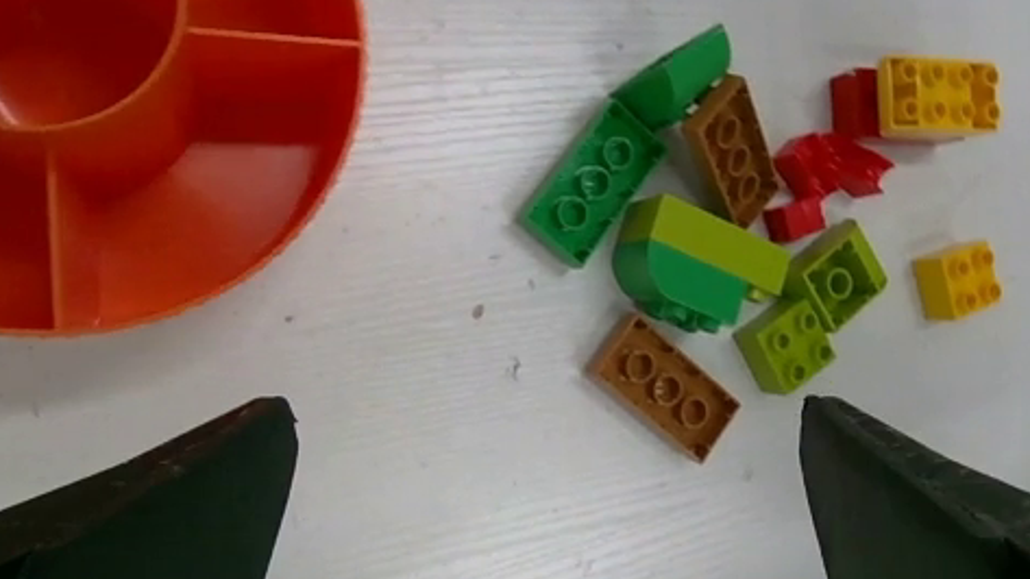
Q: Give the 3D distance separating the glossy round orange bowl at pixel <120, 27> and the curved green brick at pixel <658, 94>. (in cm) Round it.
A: ~18 cm.
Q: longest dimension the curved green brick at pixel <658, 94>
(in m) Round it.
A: ~0.04 m.
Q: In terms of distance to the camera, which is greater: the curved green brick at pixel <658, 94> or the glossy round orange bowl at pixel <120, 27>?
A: The curved green brick.
